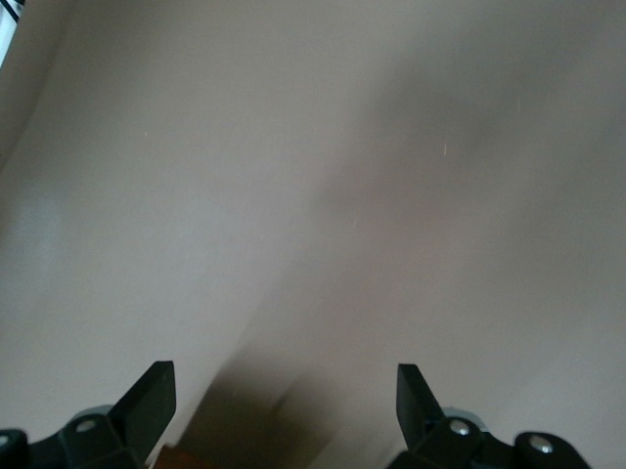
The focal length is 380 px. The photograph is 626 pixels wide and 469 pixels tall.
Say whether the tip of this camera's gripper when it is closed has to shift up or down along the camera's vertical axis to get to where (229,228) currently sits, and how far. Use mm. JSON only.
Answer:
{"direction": "up", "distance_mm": 69}

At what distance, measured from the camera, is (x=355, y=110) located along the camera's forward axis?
1.348 feet

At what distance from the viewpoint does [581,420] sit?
503mm

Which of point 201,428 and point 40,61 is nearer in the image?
point 40,61

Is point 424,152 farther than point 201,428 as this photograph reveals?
No

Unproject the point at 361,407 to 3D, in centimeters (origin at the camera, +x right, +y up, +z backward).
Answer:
(6.1, -23.0, -50.3)

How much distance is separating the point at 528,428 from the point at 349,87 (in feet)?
1.644

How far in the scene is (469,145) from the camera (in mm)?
418

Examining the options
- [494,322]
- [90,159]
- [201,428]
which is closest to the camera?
[90,159]

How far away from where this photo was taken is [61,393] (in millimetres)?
502

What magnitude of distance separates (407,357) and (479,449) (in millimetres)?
405

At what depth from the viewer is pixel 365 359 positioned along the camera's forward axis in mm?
485

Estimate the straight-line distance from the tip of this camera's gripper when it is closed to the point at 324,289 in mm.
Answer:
299

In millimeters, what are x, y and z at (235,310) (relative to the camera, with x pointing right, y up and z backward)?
(-100, -92, -470)

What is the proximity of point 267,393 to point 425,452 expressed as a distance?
17.40 inches

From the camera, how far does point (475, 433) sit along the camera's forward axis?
0.102m

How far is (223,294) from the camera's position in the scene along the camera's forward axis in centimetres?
46.5

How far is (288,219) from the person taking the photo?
0.441 metres

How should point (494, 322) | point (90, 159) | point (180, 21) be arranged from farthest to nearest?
point (494, 322) > point (90, 159) > point (180, 21)

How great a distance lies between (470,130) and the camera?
1.359 feet

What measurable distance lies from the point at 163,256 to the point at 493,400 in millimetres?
463

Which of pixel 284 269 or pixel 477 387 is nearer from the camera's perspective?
pixel 284 269

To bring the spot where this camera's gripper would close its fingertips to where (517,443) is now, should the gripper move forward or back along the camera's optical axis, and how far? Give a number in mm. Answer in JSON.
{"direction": "back", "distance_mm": 65}

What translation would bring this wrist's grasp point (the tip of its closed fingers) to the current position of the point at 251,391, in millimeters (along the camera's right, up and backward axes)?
(-73, -146, -334)

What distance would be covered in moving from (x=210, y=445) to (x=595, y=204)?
1.891 ft

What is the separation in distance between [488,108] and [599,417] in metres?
0.436

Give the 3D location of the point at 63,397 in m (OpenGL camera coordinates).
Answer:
(-0.339, -0.217, -0.503)
